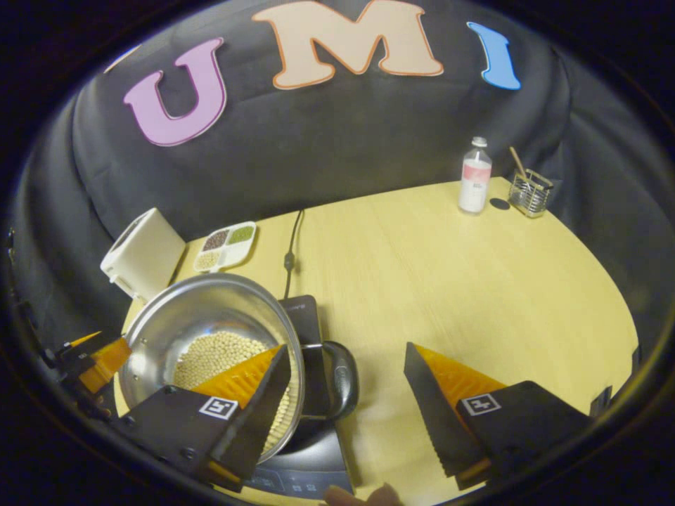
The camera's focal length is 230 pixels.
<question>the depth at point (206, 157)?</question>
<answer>39.4 centimeters</answer>
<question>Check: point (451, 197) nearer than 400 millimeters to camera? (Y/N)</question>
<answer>N</answer>
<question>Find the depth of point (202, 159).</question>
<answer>39.3 centimeters</answer>
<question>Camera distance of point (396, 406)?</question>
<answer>20.4 centimeters</answer>
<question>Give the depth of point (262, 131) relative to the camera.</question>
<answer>39.0 centimeters</answer>
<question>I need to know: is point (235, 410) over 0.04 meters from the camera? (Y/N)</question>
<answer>Y</answer>
